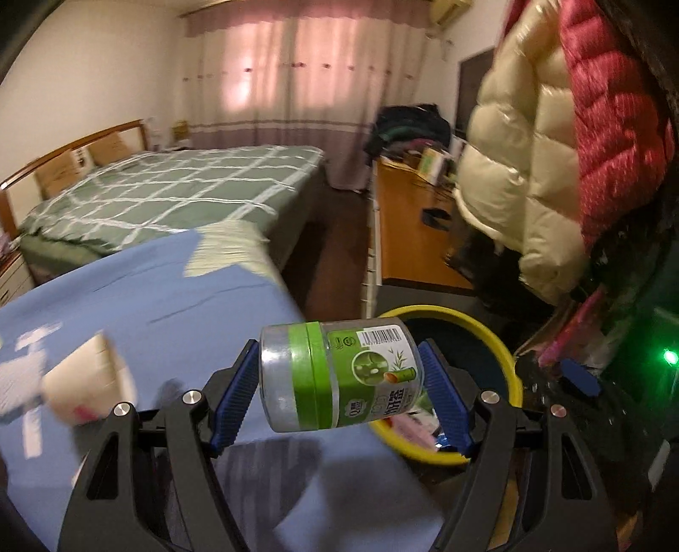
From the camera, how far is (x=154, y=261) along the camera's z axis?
0.988 ft

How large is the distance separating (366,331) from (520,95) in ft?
1.250

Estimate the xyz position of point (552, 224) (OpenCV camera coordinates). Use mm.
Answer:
(273, -71, 240)

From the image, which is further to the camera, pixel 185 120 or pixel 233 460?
pixel 185 120

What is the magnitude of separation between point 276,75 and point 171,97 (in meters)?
1.445

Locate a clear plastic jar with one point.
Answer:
(340, 376)

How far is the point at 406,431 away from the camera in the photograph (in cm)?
32.7

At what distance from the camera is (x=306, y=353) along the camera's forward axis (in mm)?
102

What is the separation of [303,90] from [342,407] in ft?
9.953

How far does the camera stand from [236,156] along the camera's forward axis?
1.694m

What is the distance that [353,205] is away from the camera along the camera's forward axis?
2.698 metres

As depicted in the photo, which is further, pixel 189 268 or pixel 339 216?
pixel 339 216

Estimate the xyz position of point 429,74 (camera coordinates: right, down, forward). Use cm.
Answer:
(99.9, -221.0, 203.1)

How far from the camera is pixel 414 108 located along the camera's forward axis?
2.121m

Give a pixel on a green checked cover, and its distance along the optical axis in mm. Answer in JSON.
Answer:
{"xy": [170, 191], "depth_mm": 1098}

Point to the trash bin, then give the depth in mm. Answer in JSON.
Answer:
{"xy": [505, 361], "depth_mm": 299}

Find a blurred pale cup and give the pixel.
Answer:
(91, 374)

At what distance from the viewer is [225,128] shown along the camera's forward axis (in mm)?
2543

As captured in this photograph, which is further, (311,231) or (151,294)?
(311,231)

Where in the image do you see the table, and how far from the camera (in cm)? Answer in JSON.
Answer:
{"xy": [149, 297], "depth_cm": 25.9}

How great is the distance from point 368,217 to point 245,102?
198.1 cm

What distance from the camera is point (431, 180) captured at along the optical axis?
141.1 centimetres
